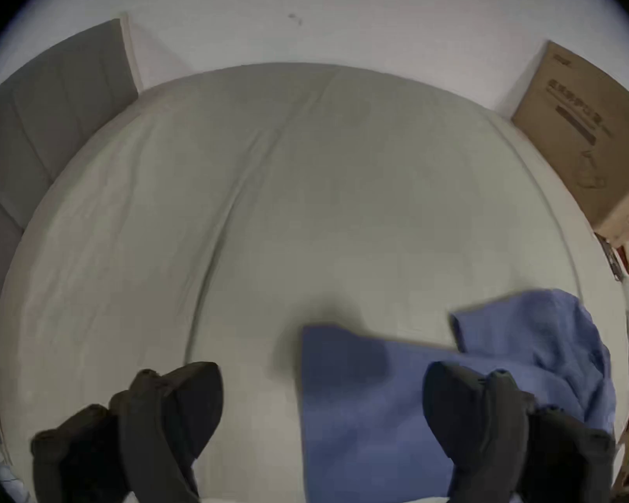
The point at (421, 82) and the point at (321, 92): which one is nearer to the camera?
The point at (321, 92).
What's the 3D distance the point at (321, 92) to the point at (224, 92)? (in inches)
Approximately 8 inches.
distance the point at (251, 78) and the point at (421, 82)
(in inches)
Approximately 22 inches.
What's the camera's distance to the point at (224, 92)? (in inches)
Approximately 15 inches.
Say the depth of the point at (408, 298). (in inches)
Approximately 6 inches.
